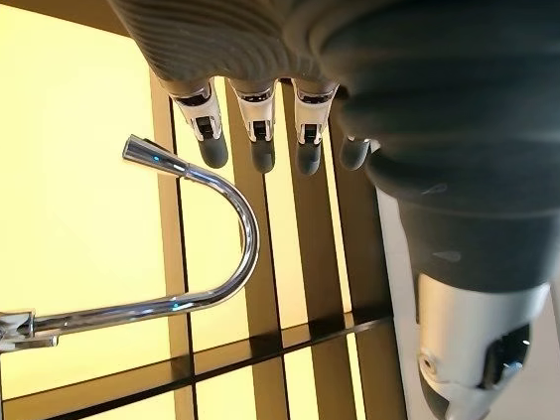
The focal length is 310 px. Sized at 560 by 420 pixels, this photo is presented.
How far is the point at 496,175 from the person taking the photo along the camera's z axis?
2.20 inches

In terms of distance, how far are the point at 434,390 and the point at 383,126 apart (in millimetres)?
77

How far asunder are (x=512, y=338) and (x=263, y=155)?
0.494 ft

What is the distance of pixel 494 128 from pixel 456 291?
3.6cm

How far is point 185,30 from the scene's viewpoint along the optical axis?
0.079m

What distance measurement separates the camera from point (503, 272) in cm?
6.3

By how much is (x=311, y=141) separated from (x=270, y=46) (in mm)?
102

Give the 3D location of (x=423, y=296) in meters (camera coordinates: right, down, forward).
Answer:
(0.035, 0.021, 0.076)

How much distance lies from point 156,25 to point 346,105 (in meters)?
0.050

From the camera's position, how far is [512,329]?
6.9 cm

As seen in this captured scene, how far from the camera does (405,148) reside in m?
0.062

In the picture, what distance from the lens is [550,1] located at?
4.5 centimetres

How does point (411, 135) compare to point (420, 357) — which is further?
point (420, 357)

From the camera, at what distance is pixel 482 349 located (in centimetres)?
7.3

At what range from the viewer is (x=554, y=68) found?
48mm

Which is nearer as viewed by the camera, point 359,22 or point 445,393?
point 359,22

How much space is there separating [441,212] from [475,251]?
0.035 feet

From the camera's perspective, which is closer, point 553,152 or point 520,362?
point 553,152

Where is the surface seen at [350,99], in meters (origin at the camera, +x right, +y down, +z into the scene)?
(0.014, -0.022, 0.065)

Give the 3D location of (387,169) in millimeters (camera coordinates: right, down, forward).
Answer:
(23, -8, 67)

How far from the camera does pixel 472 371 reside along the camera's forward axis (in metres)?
0.077
